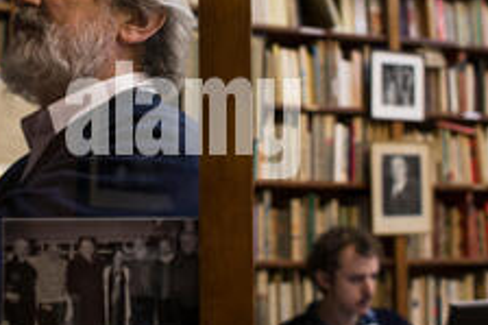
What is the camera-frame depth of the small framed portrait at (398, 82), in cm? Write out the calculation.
Opposite edges: (397, 52), (397, 121)
Real size across the line of sight: about 33.1 cm
Size in the image = 121 - 52 = 69 px
Focal length: about 620 px
Distance from the camera = focal length * real size / size in the image = 620 * 33.1 / 69 = 297.4 cm
